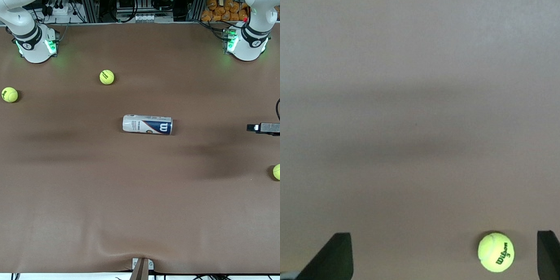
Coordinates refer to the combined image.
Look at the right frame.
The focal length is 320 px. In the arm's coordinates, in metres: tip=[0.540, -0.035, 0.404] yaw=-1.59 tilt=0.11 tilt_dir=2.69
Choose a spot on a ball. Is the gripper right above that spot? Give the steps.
Ball: at (496, 252)
Where the gripper would land: (467, 105)
Offset right in the picture ≈ 0.049 m
Offset up in the picture ≈ -0.261 m
Picture right, in the arm's axes = (cos(yaw), sin(yaw)) = (cos(-1.59), sin(-1.59)) = (-0.019, -1.000)
Picture up, in the arm's axes = (-sin(yaw), cos(yaw)) = (1.000, -0.019)
Move = offset right × picture right + offset up × picture up = 0.049 × (-0.019, -1.000) + (-0.261) × (1.000, -0.019) = (-0.262, -0.044) m
Target = tip + move = (0.540, -0.035) + (-0.262, -0.044) = (0.278, -0.079) m
Distance to move = √((-0.262)² + (-0.044)²) = 0.266 m
Lined up (within 0.02 m)? 0.266 ≥ 0.02, so no
